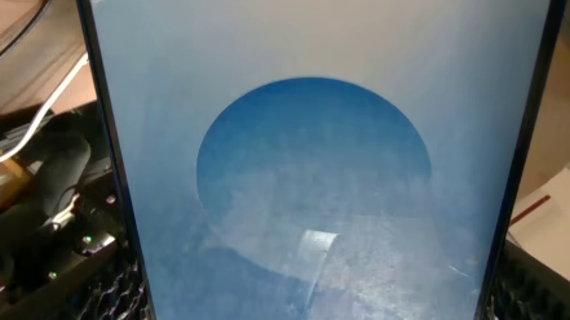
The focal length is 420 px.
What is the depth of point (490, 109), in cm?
7.5
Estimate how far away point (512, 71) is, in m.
0.072
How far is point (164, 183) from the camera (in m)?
0.081
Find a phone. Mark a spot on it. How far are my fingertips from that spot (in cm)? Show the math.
Where the fingertips would meet: pixel (312, 259), depth ≈ 9.5 cm
Phone: pixel (322, 25), depth ≈ 7.0 cm
Ahead = object depth − fingertip depth = 7.0 − 9.5 = -2.5 cm
Right of the fingertips ≈ 0.2 cm
Down from the fingertips ≈ -4.8 cm
Distance = √(ahead² + right² + down²) = √((-2.5)² + 0.2² + (-4.8)²) = 5.4 cm
